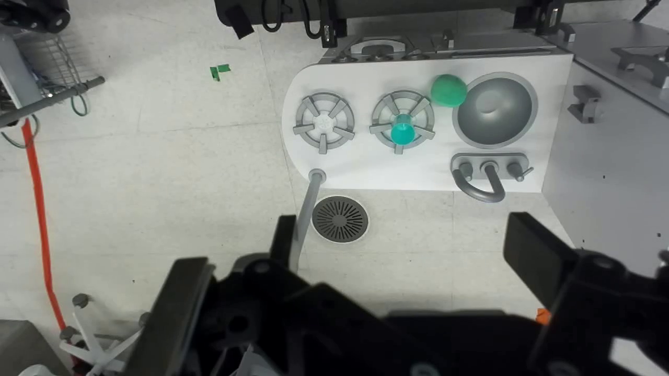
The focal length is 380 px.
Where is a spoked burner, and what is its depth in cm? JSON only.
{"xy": [380, 110], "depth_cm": 83.8}
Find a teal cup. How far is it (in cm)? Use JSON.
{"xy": [403, 132], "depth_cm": 81.9}
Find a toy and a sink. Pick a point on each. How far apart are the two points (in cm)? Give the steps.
Toy: pixel (449, 91), depth ~ 76.2 cm
Sink: pixel (499, 112), depth ~ 80.9 cm
Difference across the image ~ 12.4 cm
Depth difference = 80.9 - 76.2 = 4.7 cm
Straight-line distance = sqrt(difference across the image**2 + depth difference**2) = sqrt(12.4**2 + 4.7**2) = 13.3 cm
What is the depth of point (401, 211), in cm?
158.1
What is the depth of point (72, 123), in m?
1.63
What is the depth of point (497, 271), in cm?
164.0
